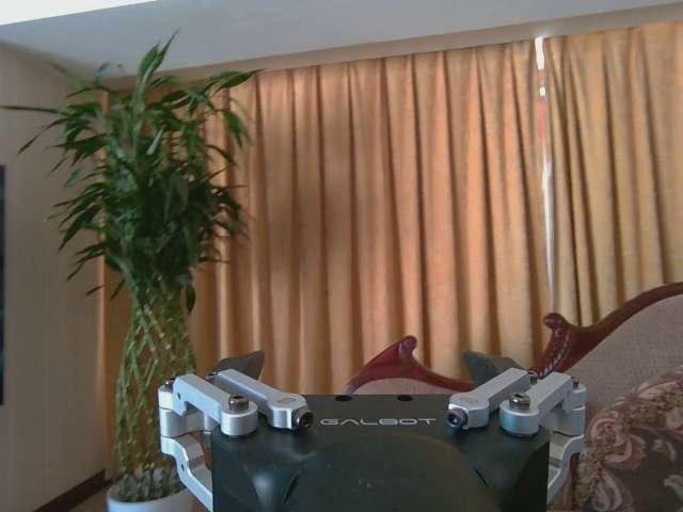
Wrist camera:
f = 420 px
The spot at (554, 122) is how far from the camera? roughly 213 centimeters
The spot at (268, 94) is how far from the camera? roughly 240 centimeters
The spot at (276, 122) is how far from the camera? roughly 238 centimeters
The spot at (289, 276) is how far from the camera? roughly 233 centimeters
